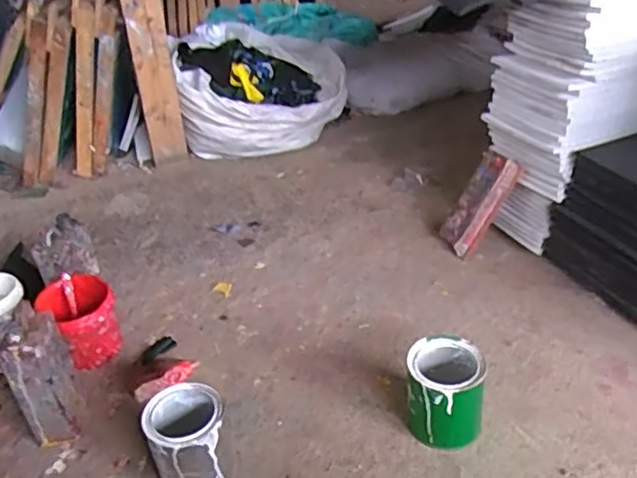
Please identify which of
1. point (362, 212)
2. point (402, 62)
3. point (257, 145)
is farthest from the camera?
point (402, 62)

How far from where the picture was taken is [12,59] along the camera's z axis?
1777 mm

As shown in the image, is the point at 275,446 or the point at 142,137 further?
the point at 142,137

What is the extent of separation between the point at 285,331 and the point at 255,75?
0.832m

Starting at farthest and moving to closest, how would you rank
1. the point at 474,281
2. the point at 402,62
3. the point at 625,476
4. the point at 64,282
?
the point at 402,62
the point at 474,281
the point at 64,282
the point at 625,476

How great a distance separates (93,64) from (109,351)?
0.790 meters

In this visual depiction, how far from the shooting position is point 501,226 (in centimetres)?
126.2

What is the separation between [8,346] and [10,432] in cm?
20.0

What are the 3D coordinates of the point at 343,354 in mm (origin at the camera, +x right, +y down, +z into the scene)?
(43, 200, 1064)

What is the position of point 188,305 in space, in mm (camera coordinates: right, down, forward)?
(-254, 129, 1204)

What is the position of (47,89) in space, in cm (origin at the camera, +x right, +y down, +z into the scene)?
(-66.0, -36.5, 150.6)

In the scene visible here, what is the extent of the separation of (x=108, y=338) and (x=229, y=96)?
79.7 cm

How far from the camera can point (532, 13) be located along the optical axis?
1103 millimetres

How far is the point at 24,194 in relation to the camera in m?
1.578

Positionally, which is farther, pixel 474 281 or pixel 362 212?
pixel 362 212

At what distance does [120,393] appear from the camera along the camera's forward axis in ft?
3.366

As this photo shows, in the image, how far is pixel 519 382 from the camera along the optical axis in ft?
3.227

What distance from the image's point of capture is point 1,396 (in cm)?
102.2

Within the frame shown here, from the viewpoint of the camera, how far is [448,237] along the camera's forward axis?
1.287 metres

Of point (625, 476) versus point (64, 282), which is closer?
point (625, 476)

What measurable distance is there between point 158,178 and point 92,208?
0.198 metres

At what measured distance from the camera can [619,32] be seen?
1.017 metres

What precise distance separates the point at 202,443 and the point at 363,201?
0.823m
